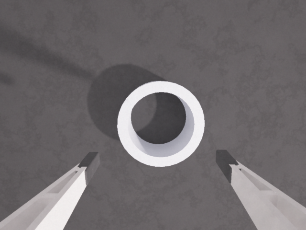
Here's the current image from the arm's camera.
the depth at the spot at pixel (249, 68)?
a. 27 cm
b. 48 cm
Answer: a
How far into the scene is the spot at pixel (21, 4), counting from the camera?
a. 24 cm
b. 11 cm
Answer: a
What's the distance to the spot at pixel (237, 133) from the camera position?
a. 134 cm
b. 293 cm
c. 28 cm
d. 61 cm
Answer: c
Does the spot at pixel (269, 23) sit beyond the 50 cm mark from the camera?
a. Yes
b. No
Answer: b
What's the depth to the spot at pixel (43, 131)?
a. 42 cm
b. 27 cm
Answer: b
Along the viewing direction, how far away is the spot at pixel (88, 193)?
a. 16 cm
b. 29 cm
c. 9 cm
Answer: b
